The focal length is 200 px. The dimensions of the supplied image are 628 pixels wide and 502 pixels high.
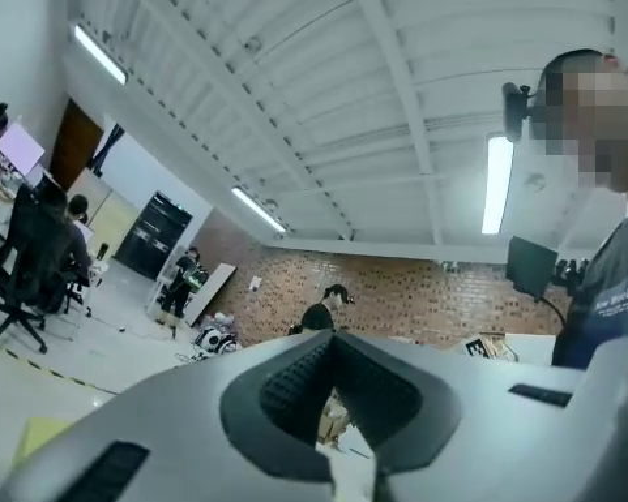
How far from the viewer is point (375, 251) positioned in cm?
308.2

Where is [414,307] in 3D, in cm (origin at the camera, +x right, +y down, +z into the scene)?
(128.5, 75.0, 235.2)

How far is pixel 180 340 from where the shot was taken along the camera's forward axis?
2945 mm

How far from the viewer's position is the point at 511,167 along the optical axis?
0.946m

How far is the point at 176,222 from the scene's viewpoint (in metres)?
7.443

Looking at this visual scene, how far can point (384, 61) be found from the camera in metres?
1.040

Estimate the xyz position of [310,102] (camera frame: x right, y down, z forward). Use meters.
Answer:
(-0.060, -1.424, 1.598)

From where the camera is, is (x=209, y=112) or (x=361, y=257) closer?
(x=209, y=112)

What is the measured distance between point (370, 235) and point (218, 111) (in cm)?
301.2

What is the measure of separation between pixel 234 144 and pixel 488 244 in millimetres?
3933

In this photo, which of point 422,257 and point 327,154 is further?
point 422,257

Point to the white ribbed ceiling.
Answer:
[364, 38]

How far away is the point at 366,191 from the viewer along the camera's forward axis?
246.1cm

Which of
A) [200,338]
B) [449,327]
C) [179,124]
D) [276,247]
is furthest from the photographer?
[276,247]

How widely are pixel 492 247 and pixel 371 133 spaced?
218.3cm

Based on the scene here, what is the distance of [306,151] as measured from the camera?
2.225 meters

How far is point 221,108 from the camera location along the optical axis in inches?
78.60

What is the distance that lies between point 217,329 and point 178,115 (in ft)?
12.629
